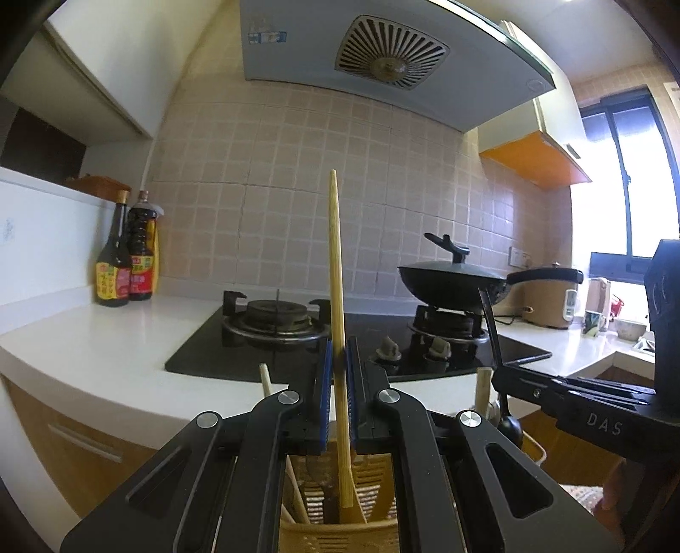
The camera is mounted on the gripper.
How far apart, point to point, are the rice cooker at (548, 297) and point (202, 380)? In millimeters, please.
1103
Could you tell me how far apart point (516, 177) and point (273, 252) really are? In millimeters, please.
1134
am i right that point (380, 391) is further from camera than point (311, 130)
no
Calculate the distance from point (120, 224) to point (275, 69). In millimeters, please.
657
How much further away from here is the rice cooker at (548, 297) than point (120, 224)? In millimeters, please.
347
I need to know which is nearer the camera, point (273, 252) or point (516, 177).
point (273, 252)
Is point (202, 380) more than 100 millimeters from where the picture was taken?
yes
